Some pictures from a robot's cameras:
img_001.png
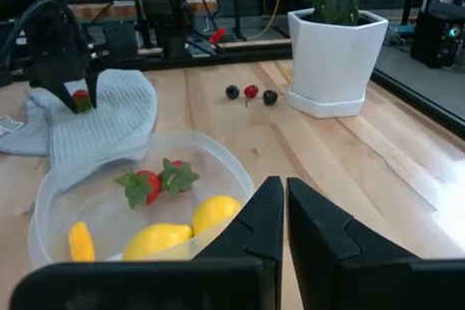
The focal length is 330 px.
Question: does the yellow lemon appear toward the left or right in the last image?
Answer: Left.

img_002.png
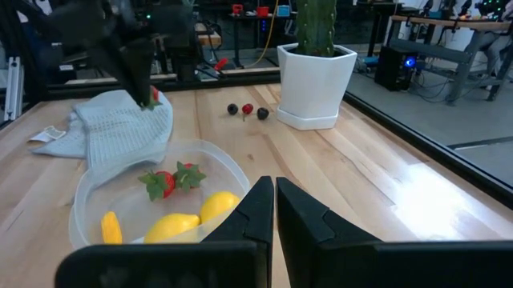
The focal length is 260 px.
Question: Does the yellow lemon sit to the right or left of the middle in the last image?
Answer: Left.

